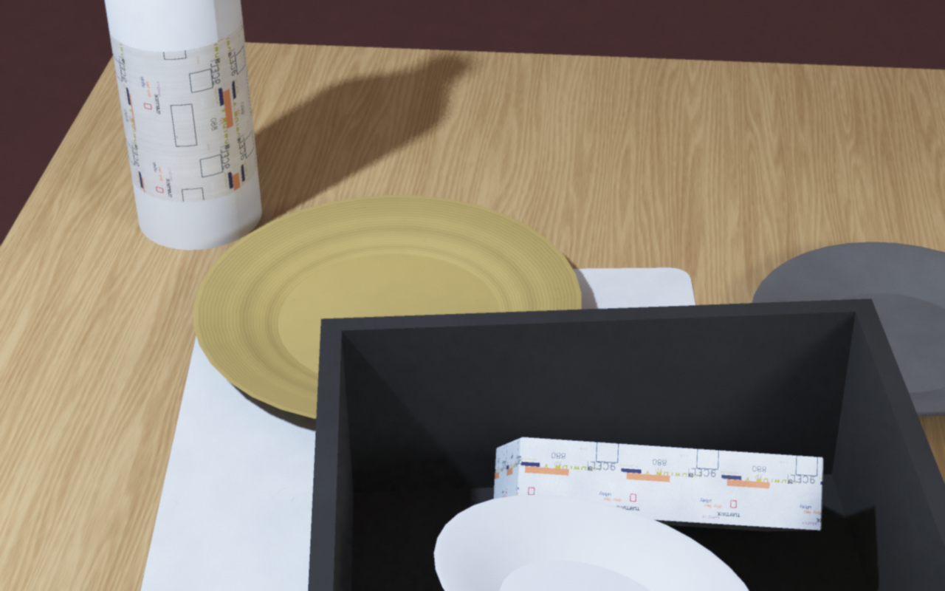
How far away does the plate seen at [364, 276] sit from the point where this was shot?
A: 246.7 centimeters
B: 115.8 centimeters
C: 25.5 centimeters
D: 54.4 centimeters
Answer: B
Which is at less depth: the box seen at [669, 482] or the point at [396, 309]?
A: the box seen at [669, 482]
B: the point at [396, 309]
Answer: A
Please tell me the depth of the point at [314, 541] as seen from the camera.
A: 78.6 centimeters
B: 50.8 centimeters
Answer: A
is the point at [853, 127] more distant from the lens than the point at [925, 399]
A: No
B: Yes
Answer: B
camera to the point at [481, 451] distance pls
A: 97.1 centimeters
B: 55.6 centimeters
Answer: A
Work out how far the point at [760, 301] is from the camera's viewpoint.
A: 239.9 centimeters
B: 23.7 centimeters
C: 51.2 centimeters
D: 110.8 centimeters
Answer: D
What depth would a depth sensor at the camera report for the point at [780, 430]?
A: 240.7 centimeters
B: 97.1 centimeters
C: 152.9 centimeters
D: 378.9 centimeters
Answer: B
